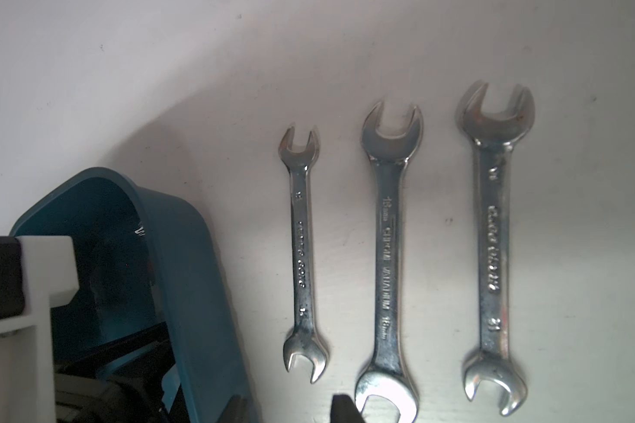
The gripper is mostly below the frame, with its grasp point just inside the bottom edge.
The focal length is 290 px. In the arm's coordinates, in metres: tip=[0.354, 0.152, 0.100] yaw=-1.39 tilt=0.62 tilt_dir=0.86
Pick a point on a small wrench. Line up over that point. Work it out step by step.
Small wrench: at (304, 344)
Where the gripper would land: (347, 334)
Offset right in the picture ~ -0.027 m
Offset up in the picture ~ -0.008 m
Picture right, in the arm's axes = (cos(yaw), sin(yaw)) = (cos(-1.39), sin(-1.39)) = (0.180, -0.984)
Picture up, in the arm's axes = (-sin(yaw), cos(yaw)) = (0.984, 0.180)
Move = offset right * picture right + offset up * picture up = -0.027 * (0.180, -0.984) + (-0.008) * (0.984, 0.180) = (-0.013, 0.025) m
Goal = tip + move = (0.354, 0.152) + (-0.013, 0.025) = (0.341, 0.177) m
Length of the move = sqrt((-0.013)**2 + 0.025**2) = 0.028 m
Already lined up (within 0.02 m)? 0.028 >= 0.02, so no
